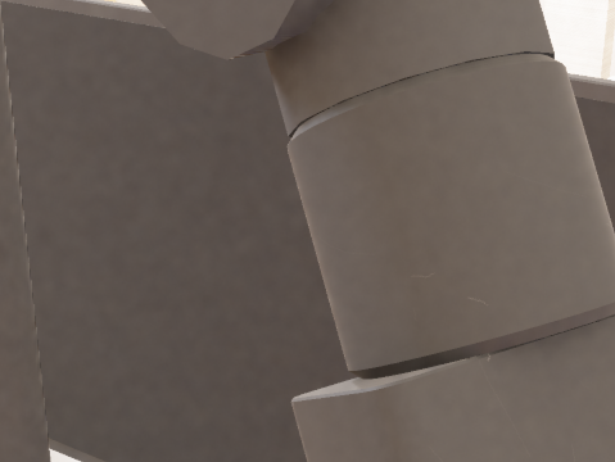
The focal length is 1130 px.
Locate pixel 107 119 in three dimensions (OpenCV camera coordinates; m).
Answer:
(-0.130, -0.072, 0.738)

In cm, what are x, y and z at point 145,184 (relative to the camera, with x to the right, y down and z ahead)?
(-10.5, -3.1, 74.0)

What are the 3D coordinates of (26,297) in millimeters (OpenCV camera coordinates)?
(-134, 32, 542)

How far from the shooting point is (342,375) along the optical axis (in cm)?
70.6

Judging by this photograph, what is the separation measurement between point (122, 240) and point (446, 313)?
54.0 cm

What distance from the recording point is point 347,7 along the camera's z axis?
264mm

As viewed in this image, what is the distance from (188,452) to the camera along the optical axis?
2.675ft

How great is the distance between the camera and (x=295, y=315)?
0.709 meters

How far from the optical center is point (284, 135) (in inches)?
26.09

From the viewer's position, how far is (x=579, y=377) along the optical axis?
26.4 cm

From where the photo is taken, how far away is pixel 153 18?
0.686 meters

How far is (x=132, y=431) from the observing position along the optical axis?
841mm

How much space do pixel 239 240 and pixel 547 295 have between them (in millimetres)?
469

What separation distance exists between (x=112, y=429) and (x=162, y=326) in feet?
0.395

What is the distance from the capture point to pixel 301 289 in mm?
699
